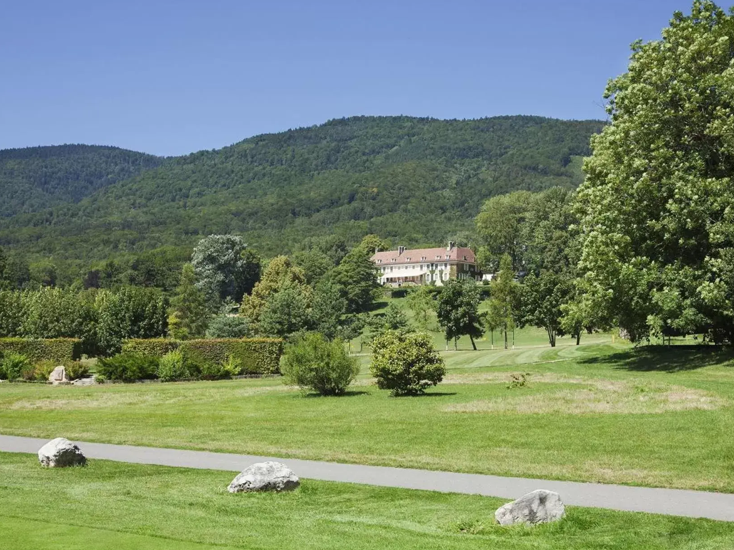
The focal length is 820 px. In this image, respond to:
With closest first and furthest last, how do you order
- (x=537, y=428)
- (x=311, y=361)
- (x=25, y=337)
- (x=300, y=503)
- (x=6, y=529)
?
(x=6, y=529), (x=300, y=503), (x=537, y=428), (x=311, y=361), (x=25, y=337)

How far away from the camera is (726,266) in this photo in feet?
103

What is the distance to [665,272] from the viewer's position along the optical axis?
32.7 meters

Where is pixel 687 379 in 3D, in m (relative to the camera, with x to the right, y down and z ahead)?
(11.41, 3.72, 29.65)

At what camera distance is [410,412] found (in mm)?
23025

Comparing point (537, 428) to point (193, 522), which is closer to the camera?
point (193, 522)

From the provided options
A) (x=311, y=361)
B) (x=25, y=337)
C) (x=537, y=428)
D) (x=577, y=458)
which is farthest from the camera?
(x=25, y=337)

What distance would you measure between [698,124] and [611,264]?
21.6ft

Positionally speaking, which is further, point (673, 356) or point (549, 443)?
point (673, 356)

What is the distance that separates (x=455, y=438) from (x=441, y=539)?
895 centimetres

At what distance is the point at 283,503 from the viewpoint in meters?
12.4

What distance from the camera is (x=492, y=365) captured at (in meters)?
45.9

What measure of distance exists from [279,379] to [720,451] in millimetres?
26661

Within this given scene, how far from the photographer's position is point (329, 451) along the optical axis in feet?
57.5

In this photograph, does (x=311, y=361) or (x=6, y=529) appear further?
(x=311, y=361)

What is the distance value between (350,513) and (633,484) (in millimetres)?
5059

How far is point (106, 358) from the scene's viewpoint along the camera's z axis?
48011 millimetres

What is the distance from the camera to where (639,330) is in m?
38.5

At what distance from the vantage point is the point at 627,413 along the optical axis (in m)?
21.2

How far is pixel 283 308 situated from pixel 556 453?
4383 cm

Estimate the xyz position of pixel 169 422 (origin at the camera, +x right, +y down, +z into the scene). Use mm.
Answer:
(-5675, 4232, 23436)

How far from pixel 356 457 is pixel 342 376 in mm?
12473

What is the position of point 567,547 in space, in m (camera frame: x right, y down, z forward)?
(2.32, 3.17, 9.59)
